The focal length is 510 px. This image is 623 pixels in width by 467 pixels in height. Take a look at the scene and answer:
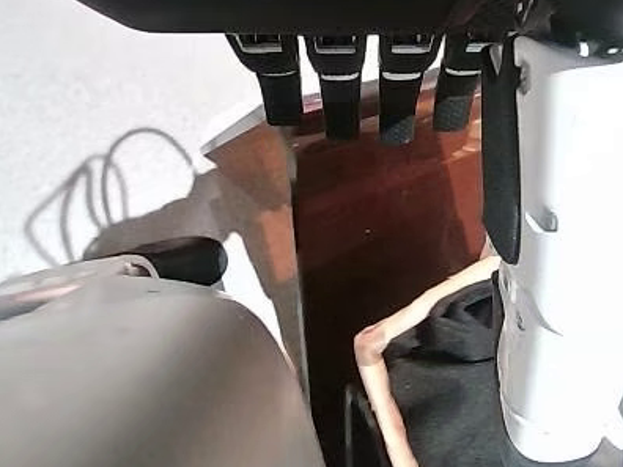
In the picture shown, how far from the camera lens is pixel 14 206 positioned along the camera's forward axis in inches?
21.12

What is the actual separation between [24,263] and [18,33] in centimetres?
23.8

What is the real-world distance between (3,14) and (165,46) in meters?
0.157

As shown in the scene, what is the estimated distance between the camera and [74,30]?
56.3 centimetres

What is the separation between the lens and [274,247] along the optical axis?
59.8 cm

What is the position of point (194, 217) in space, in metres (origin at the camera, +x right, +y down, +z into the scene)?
(-0.126, -0.019, 0.579)

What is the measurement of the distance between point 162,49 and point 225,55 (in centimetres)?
6.9

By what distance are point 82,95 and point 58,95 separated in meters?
0.022

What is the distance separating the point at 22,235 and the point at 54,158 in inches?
3.17

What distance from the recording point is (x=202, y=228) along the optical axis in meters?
0.580

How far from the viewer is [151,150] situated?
57.3cm

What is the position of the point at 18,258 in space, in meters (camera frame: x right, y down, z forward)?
(-0.279, 0.021, 0.535)

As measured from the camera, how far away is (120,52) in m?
0.574

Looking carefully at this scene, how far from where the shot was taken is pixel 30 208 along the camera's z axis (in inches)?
21.26

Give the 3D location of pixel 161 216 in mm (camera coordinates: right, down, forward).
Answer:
(-159, -21, 570)

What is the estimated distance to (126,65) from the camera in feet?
1.882

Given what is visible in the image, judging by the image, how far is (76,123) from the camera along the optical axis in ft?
1.824
